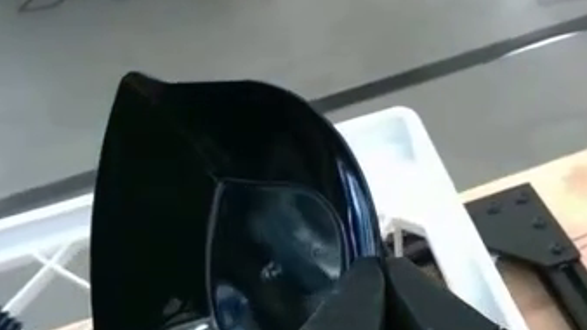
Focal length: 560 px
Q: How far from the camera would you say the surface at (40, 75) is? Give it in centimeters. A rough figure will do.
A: 219 cm
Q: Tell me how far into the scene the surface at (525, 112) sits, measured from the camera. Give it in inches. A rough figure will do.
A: 61 in
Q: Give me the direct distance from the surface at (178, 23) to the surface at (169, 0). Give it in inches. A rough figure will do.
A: 7 in
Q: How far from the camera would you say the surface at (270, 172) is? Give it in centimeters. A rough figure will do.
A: 15 cm
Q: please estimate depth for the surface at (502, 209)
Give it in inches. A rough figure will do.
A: 13 in
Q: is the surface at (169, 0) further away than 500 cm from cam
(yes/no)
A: no
